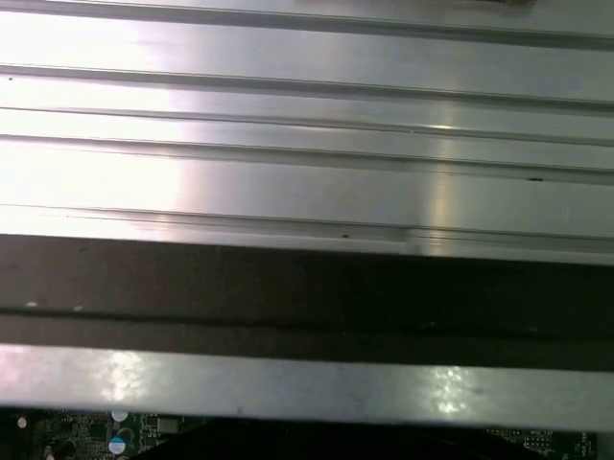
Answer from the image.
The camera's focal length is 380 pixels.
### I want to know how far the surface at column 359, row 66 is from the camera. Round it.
8 inches

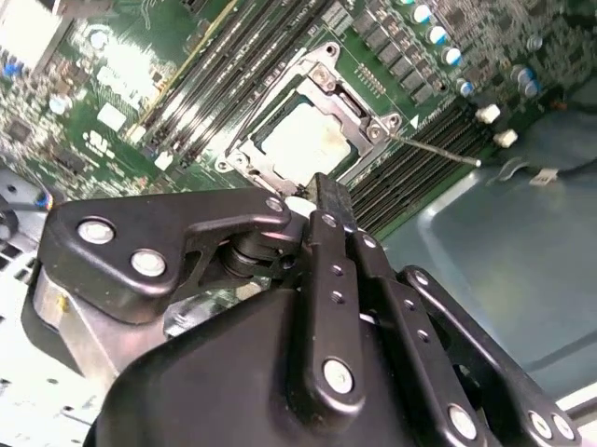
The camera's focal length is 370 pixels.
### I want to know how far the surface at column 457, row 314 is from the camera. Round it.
4 inches

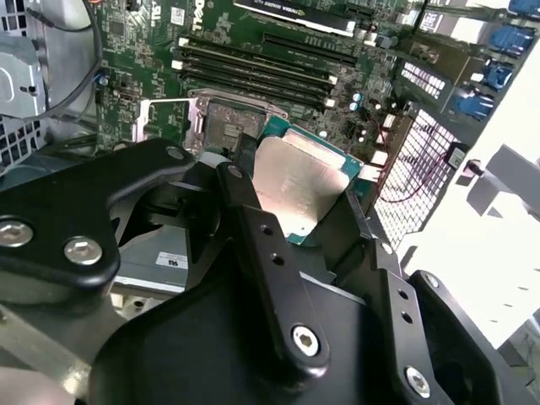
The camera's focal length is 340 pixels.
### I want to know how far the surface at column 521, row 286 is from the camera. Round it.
20 inches

